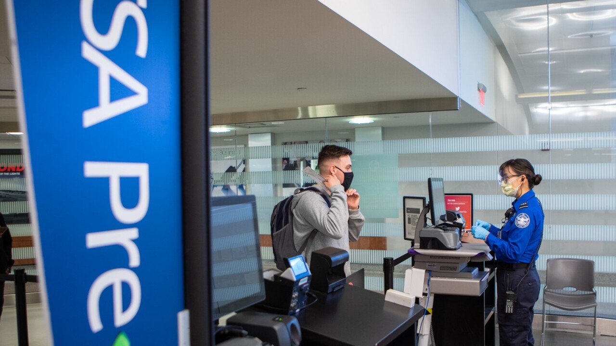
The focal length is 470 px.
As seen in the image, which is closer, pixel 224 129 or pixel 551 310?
pixel 551 310

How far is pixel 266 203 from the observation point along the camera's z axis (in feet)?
20.8

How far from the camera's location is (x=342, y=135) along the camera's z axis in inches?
237

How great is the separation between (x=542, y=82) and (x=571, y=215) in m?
1.55

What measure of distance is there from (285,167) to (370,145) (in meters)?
1.16

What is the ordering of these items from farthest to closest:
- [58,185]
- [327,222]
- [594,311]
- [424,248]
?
1. [594,311]
2. [424,248]
3. [327,222]
4. [58,185]

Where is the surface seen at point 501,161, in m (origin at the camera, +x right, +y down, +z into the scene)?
(2.24, -0.14, 5.46)

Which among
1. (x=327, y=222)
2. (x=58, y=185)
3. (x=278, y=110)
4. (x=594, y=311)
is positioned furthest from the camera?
(x=278, y=110)

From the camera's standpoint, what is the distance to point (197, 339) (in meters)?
0.93

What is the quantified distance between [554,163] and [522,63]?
124cm

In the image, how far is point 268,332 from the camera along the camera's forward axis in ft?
4.41

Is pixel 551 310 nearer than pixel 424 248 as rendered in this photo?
No

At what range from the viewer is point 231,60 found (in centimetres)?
347

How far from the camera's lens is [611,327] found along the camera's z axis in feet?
16.3

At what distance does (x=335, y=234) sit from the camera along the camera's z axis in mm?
2744

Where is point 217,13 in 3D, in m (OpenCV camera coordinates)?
(-0.46, -0.82, 2.43)

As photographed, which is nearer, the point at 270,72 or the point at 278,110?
the point at 270,72

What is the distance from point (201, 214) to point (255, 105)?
16.5 ft

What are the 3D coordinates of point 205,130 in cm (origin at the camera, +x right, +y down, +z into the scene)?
(-20, -8, 93)

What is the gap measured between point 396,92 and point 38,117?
470 cm

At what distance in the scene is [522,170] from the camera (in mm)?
3768

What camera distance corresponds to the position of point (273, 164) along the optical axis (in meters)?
6.34

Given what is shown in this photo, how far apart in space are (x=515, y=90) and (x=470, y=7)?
1140mm
